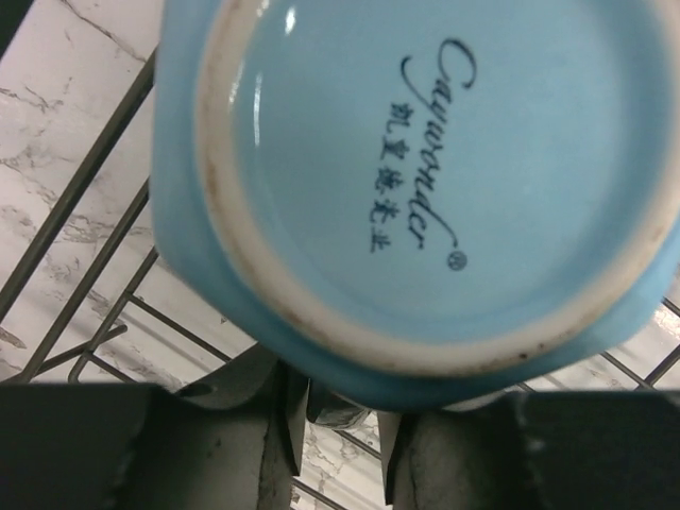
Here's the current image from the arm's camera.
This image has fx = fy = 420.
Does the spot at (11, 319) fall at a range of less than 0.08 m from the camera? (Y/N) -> N.
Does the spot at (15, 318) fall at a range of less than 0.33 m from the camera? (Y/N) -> Y.
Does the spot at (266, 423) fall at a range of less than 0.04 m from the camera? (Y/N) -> N.
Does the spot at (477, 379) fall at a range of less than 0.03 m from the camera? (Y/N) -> N.
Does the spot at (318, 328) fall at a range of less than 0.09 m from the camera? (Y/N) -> Y.
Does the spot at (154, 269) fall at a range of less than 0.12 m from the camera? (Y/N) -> N.
